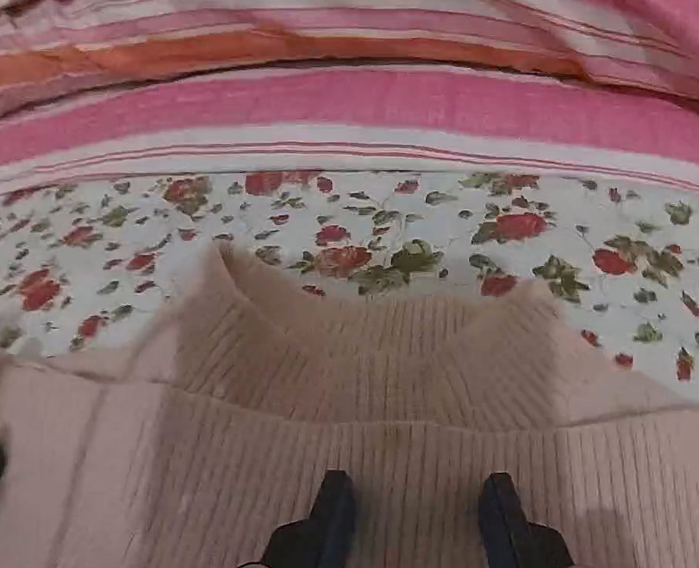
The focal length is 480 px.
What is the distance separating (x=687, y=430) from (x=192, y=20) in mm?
355

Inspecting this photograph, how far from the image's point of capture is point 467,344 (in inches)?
5.66

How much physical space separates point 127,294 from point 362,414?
0.432ft

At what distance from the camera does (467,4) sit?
0.243 m

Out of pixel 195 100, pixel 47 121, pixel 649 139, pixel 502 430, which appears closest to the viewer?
pixel 502 430

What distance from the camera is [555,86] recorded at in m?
0.261

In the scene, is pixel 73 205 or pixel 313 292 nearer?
pixel 313 292

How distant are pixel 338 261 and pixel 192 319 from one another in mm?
70

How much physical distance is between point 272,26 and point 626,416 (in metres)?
0.297

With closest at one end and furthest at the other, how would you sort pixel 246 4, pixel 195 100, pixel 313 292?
pixel 313 292
pixel 246 4
pixel 195 100

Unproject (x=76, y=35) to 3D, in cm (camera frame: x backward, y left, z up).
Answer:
(-30.4, 22.3, 20.8)

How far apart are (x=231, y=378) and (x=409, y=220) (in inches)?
4.43

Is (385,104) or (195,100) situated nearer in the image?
(385,104)

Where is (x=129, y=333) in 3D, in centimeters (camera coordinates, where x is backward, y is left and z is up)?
(-18.5, 9.2, -1.7)

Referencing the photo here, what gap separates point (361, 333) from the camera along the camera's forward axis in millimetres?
160

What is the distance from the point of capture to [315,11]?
0.883ft

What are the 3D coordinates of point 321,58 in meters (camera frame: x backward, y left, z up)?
(-0.301, 0.023, 0.154)

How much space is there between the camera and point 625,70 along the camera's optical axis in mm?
237

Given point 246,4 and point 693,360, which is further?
point 246,4

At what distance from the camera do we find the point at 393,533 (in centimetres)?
10.3

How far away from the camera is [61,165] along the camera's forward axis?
12.11 inches

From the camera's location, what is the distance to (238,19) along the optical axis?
0.281 metres

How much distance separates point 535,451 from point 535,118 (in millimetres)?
201
